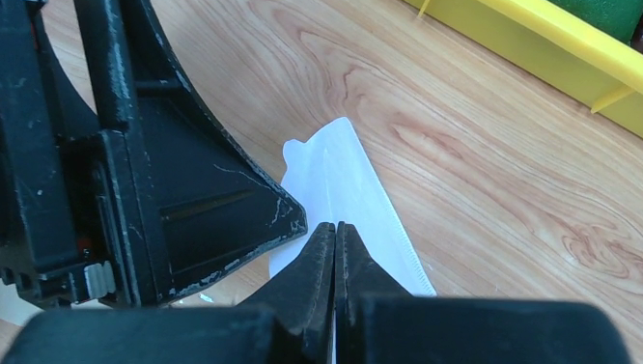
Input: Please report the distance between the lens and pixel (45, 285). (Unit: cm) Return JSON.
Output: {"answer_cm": 10}
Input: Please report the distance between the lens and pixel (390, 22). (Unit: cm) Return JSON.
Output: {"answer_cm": 27}
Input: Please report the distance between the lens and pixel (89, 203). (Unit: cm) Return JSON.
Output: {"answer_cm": 12}
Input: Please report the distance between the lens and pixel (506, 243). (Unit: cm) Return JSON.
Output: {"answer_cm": 25}
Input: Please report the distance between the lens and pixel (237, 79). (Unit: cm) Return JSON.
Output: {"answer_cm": 26}
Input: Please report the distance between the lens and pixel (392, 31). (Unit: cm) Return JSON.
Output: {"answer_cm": 27}
